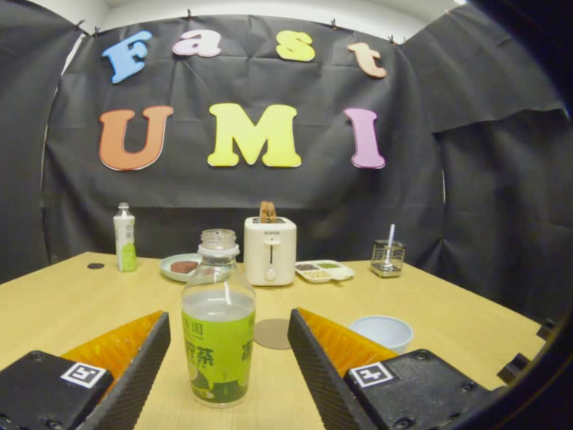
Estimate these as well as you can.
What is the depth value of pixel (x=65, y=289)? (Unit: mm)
338 mm
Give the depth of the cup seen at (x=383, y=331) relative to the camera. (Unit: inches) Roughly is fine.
9 in
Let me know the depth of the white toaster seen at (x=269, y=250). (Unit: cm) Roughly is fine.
55 cm
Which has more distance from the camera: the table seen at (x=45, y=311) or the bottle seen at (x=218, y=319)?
The table
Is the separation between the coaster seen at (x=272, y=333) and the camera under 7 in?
No
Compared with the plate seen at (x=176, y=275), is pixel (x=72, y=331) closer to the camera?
Yes
